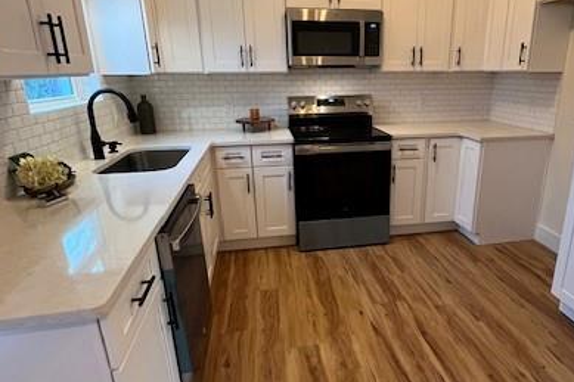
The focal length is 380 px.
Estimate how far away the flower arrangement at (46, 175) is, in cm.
154.7
